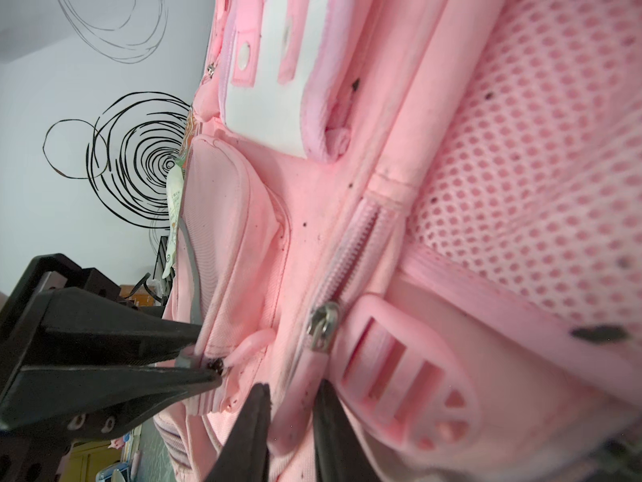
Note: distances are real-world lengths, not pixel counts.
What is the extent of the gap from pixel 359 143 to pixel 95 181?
740 millimetres

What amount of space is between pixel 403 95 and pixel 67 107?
0.742 meters

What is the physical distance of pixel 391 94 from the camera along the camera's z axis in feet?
0.229

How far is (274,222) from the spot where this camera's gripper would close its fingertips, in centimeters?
6.8

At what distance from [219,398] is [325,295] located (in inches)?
3.89

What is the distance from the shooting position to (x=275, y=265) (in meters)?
0.131

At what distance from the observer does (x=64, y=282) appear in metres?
0.136

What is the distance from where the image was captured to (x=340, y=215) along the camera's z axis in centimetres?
8.4

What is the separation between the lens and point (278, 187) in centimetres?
13.3

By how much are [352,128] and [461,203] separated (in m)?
0.038

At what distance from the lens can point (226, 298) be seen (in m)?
0.121

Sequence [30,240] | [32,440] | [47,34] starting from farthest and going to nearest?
[30,240]
[47,34]
[32,440]

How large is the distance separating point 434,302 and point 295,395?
4.9cm

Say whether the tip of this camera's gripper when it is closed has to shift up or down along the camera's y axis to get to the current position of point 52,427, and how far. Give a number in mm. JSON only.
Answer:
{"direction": "down", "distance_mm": 24}

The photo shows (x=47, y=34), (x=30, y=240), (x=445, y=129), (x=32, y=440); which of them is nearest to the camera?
(x=445, y=129)

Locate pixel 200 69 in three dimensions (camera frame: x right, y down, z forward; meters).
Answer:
(-0.293, -0.387, 0.614)

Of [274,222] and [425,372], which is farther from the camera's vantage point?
[274,222]

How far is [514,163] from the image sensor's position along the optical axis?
6.1 cm

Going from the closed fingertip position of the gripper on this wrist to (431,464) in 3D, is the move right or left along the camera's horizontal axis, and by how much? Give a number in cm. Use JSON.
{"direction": "right", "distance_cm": 4.1}

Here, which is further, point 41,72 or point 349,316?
point 41,72

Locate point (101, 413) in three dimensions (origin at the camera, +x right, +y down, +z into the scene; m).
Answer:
(-0.109, 0.080, 0.122)

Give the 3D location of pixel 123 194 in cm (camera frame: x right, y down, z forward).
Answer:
(-49.2, -10.9, 61.4)

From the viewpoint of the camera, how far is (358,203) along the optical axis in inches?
3.10

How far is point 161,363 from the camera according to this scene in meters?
0.132

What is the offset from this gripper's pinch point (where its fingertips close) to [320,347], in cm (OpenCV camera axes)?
(1.2, -1.8, -0.8)

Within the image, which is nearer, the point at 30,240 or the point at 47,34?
the point at 47,34

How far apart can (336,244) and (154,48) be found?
72.3 cm
